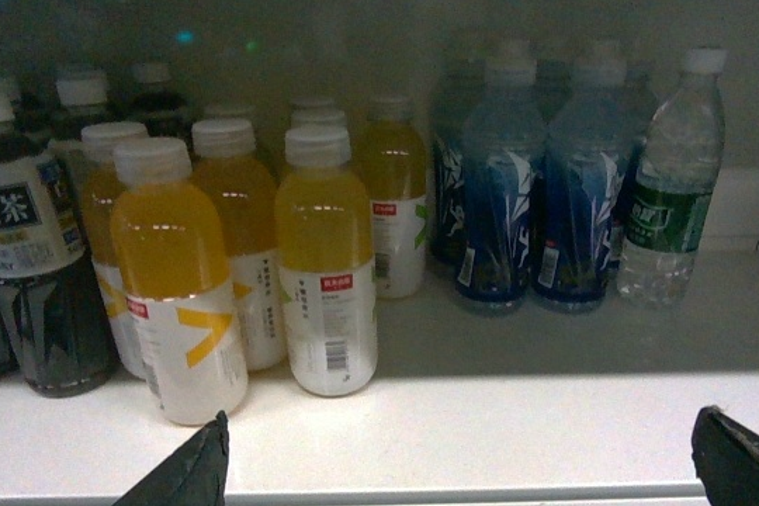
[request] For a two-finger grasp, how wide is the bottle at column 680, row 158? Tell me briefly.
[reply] 6.2 cm or so.
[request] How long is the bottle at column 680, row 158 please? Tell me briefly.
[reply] Maybe 22.6 cm.
